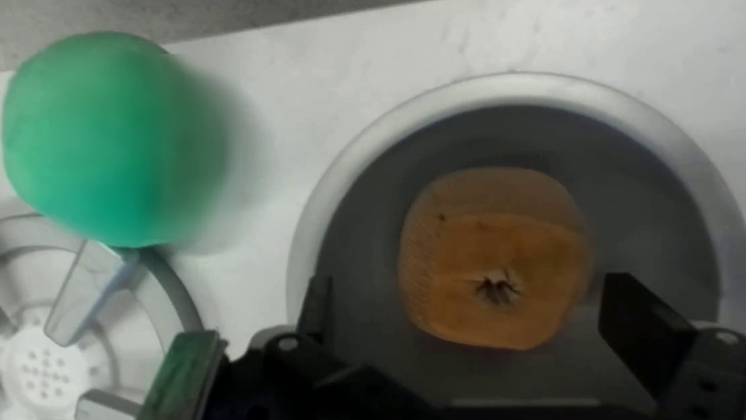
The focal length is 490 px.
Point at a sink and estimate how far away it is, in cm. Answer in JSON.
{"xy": [653, 201], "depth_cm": 16.9}
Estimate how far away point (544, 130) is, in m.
0.171
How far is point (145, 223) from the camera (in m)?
0.152
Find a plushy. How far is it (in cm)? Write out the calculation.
Position in the image: (495, 262)
Opposite edges: (398, 251), (591, 264)
Size in pixels = √((591 − 398)² + (264 − 251)²) = 193 px
Actual size ≈ 6.8 cm
Depth = focal length × actual size ÷ size in pixels = 490 × 6.8 ÷ 193 = 17.3 cm
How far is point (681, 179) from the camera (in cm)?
16.3
